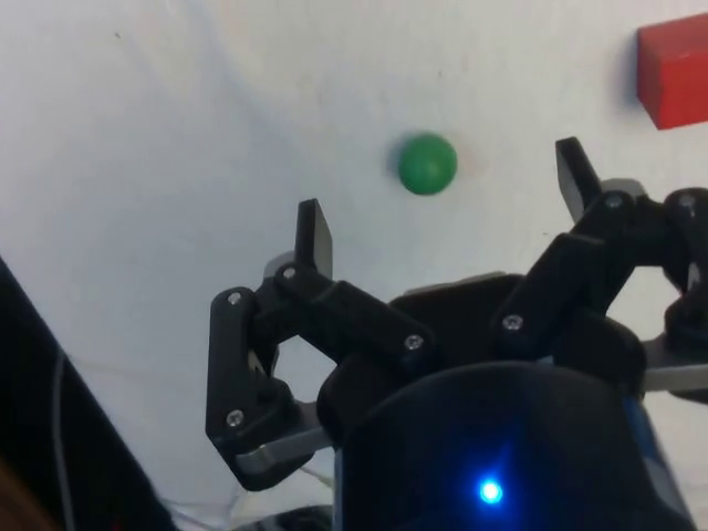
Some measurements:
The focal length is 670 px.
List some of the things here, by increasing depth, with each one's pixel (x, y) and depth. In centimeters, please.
1. red block: [673, 55], 39.6 cm
2. green ball: [427, 164], 45.0 cm

